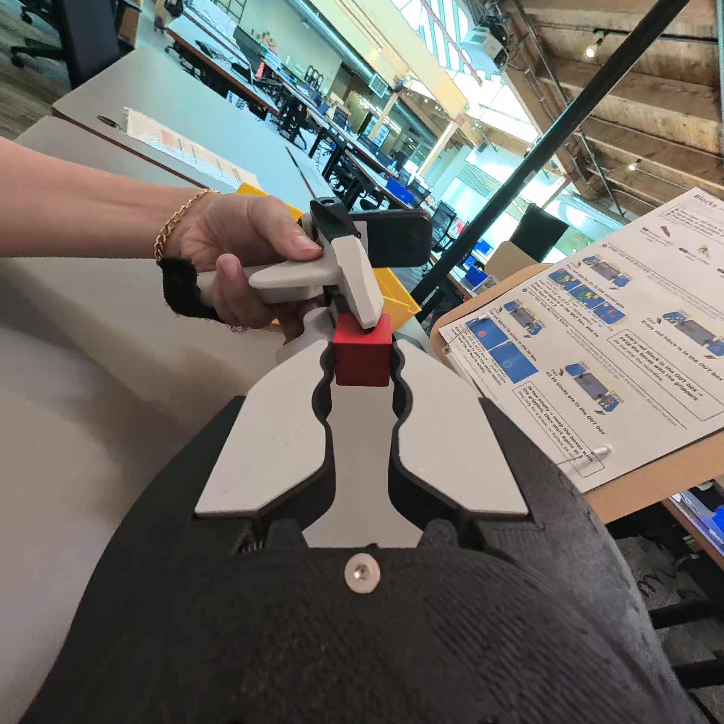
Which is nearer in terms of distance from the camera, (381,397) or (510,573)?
(510,573)

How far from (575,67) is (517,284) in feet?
20.22

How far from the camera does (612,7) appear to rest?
2.99 metres

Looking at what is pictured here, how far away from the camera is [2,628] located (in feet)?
0.47

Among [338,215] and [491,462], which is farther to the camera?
[338,215]

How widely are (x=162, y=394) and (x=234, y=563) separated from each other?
10.44 inches

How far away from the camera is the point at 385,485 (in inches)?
13.74

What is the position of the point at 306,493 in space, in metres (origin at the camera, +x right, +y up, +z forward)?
(-0.013, -0.030, 0.069)

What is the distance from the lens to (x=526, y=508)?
64mm

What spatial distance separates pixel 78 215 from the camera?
21.3 cm

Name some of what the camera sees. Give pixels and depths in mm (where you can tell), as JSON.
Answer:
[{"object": "black pole", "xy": [548, 145], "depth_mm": 736}, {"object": "instruction sheet", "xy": [626, 333], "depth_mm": 394}, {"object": "gold chain bracelet", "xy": [171, 221]}, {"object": "tilted wooden board", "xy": [665, 470], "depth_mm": 321}]

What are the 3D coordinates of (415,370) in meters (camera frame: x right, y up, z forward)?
(0.019, -0.003, 0.106)

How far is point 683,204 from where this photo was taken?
1.487ft

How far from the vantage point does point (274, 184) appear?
0.91 m

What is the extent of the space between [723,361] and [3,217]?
2.186 feet

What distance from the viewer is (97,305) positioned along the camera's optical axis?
289 millimetres

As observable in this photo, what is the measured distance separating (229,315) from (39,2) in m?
3.76

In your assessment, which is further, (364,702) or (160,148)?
(160,148)
